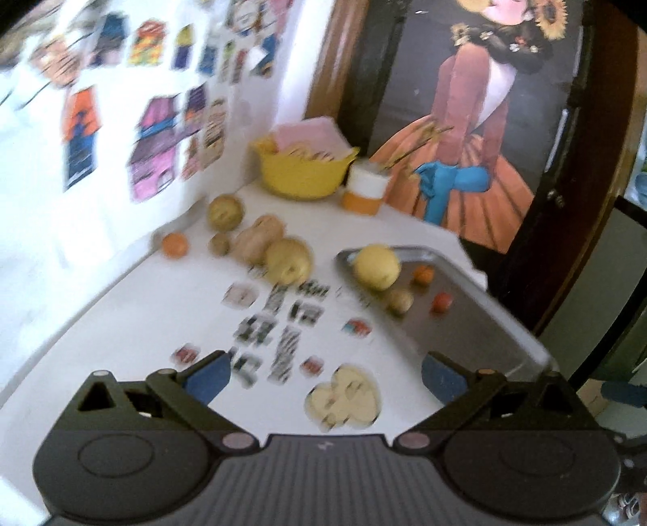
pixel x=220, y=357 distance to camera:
0.126 metres
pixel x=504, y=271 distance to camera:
0.983 metres
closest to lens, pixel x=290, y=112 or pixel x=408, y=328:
pixel x=408, y=328
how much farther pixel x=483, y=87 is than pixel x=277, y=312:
0.374 metres
